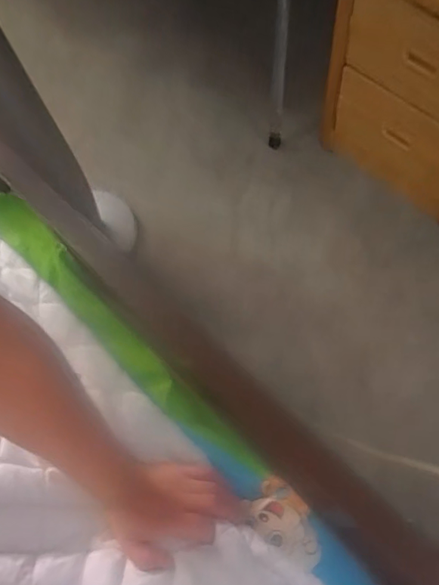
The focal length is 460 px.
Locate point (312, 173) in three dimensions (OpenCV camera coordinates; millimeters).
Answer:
(265, -315, 1326)

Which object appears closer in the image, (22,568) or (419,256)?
(22,568)

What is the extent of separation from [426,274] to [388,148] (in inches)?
13.44

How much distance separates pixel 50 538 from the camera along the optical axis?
48.2cm

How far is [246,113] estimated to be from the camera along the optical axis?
154.8 cm

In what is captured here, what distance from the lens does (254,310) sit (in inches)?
51.76

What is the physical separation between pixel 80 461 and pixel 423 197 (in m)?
1.120

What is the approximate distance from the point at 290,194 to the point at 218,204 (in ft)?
0.698

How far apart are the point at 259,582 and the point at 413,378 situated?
0.908m

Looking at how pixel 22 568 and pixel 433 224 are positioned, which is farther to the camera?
pixel 433 224

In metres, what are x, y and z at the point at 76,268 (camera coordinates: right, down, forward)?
(-0.181, -0.024, 0.665)

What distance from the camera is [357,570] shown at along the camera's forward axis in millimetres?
423

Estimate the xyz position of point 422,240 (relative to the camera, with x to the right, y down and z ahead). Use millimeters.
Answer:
(557, -141, 1239)

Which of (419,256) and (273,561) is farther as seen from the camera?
(419,256)

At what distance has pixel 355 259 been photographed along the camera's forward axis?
1.271m

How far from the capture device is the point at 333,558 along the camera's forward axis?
1.420ft

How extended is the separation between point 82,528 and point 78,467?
10.0 centimetres

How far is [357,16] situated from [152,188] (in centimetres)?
69.7

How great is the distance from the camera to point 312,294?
127.9cm

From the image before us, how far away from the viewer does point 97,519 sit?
1.601 feet

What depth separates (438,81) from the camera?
1024mm

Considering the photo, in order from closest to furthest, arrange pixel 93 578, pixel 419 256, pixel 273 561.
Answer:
pixel 273 561 → pixel 93 578 → pixel 419 256

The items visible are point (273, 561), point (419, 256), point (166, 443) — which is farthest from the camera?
point (419, 256)
